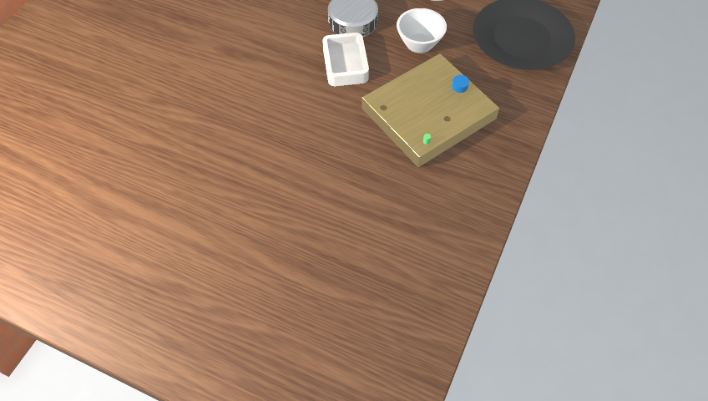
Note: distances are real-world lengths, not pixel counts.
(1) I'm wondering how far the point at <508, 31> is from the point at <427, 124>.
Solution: around 26.8 centimeters
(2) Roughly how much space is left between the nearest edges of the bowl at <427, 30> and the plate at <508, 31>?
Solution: around 5.4 centimeters
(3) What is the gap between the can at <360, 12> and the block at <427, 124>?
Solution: around 12.0 centimeters
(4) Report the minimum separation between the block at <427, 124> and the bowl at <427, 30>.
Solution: around 1.9 centimeters
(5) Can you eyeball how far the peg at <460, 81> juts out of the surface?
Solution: around 1.2 centimeters
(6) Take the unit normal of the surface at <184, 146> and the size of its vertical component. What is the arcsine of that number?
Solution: around 90°
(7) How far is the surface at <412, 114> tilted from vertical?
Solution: around 90°
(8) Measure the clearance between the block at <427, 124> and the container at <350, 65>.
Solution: around 4.0 centimeters
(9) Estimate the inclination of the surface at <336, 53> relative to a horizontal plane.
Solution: around 0°
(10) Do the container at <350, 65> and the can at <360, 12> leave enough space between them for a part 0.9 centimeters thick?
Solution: no
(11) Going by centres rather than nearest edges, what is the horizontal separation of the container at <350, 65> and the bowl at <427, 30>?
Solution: around 13.3 centimeters
